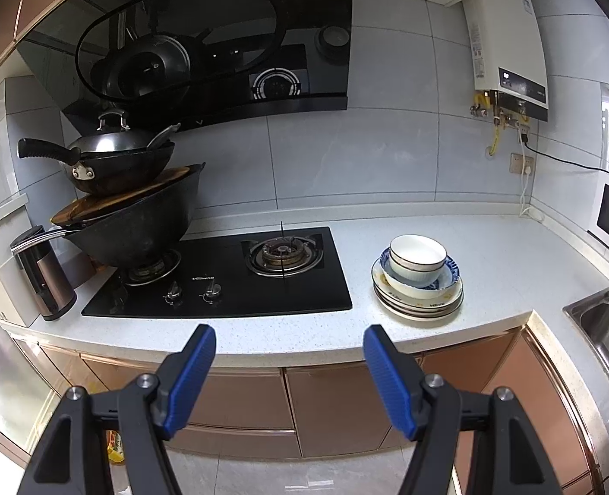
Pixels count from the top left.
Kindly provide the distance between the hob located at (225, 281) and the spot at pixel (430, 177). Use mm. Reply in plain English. The distance of the hob located at (225, 281) from the spot at pixel (430, 177) is about 823 mm.
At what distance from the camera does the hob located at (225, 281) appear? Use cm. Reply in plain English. The range from the camera to the hob located at (225, 281) is 64.5 cm.
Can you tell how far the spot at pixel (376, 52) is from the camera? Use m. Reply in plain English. The depth of the spot at pixel (376, 52) is 0.703 m.
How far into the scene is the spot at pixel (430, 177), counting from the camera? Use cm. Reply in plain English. The camera sees the spot at pixel (430, 177) at a depth of 92.4 cm.
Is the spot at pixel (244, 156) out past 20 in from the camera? Yep.
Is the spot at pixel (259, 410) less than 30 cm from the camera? Nope.
